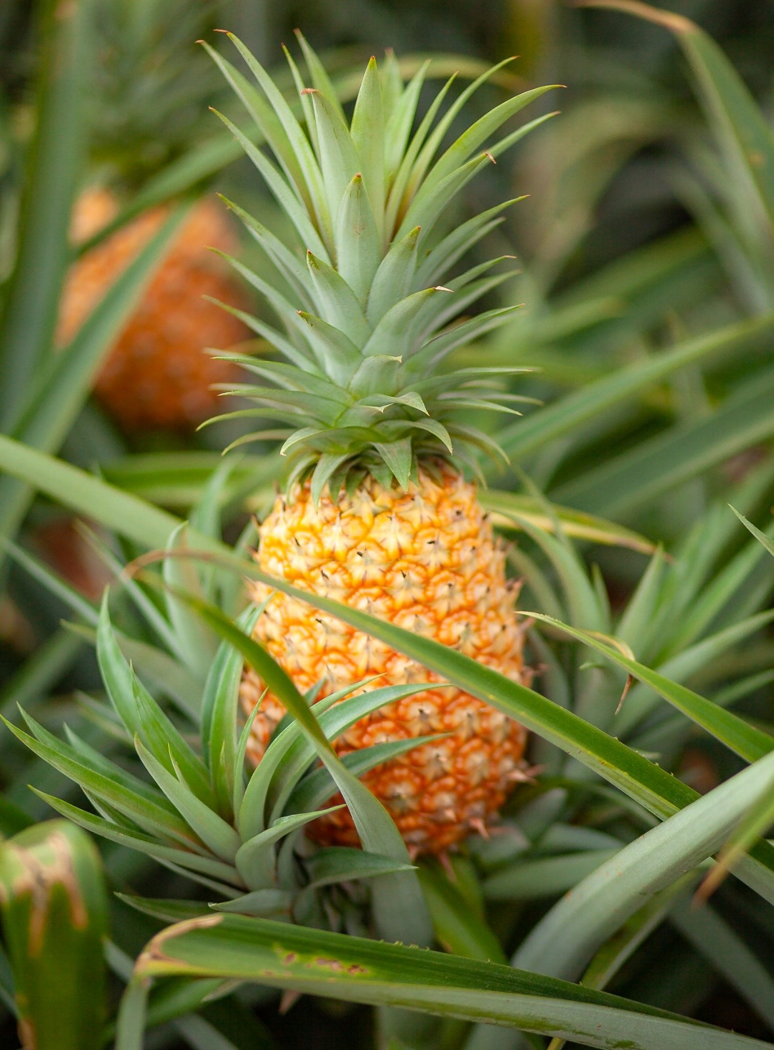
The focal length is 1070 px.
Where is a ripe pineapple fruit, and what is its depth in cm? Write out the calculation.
Position in the image: (381, 435)
Edges: (369, 63), (419, 850)
Size in pixels = √((419 − 369)² + (850 − 63)²) = 789 px
True size ≈ 30.9 cm
Distance from the camera = focal length × true size ÷ size in pixels = 1070 × 30.9 ÷ 789 = 41.9 cm
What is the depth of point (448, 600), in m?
0.42
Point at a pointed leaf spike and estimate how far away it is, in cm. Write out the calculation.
Position in the image: (372, 140)
Edges: (372, 56), (380, 241)
Size in pixels = √((380 − 372)² + (241 − 56)²) = 185 px
True size ≈ 6.8 cm
Distance from the camera = focal length × true size ÷ size in pixels = 1070 × 6.8 ÷ 185 = 39.3 cm
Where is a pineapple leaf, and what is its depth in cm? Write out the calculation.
Position in the image: (142, 842)
Edges: (33, 790), (241, 880)
Size in pixels = √((241 − 33)² + (880 − 790)²) = 227 px
True size ≈ 8.1 cm
Distance from the camera = focal length × true size ÷ size in pixels = 1070 × 8.1 ÷ 227 = 38.2 cm
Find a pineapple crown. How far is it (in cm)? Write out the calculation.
Position in the image: (371, 273)
Edges: (371, 59), (380, 481)
Size in pixels = √((380 − 371)² + (481 − 59)²) = 422 px
True size ≈ 16.3 cm
Distance from the camera = focal length × true size ÷ size in pixels = 1070 × 16.3 ÷ 422 = 41.3 cm
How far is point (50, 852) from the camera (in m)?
0.32
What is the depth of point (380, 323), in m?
0.41
